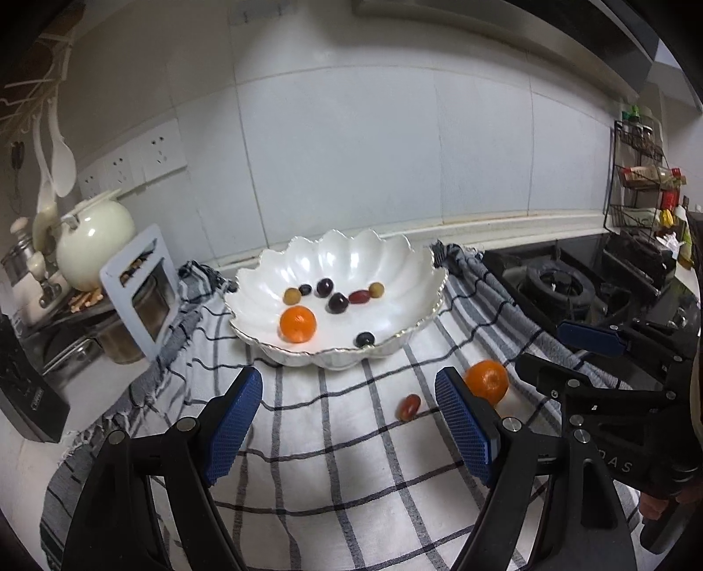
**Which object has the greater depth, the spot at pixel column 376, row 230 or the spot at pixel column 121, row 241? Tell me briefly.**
The spot at pixel column 376, row 230 is further.

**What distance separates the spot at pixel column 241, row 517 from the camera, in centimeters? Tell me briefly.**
The depth is 16.2 centimetres.

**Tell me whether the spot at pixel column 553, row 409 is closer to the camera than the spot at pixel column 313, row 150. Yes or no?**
yes

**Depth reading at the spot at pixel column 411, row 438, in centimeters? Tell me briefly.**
It's about 22.0 centimetres away.

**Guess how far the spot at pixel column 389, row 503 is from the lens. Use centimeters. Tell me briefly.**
17.1 centimetres or so.

